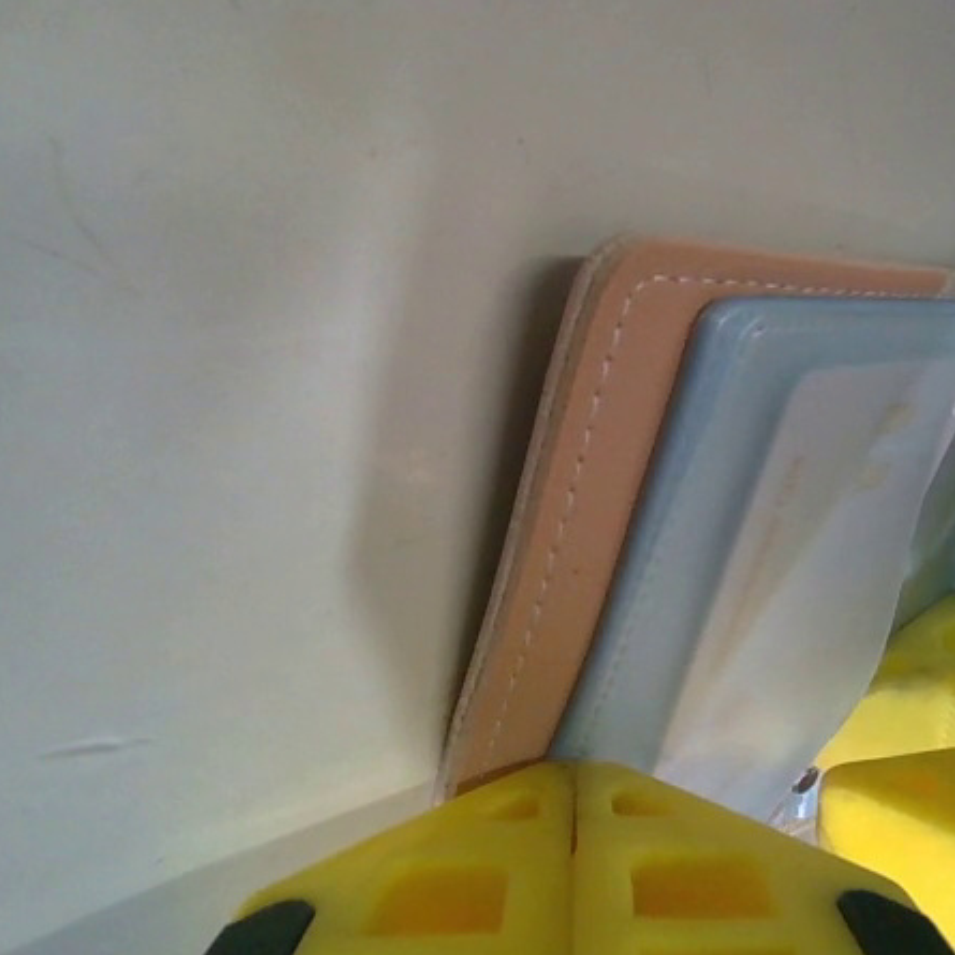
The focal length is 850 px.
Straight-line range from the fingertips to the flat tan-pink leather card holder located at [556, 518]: 3.8 cm.
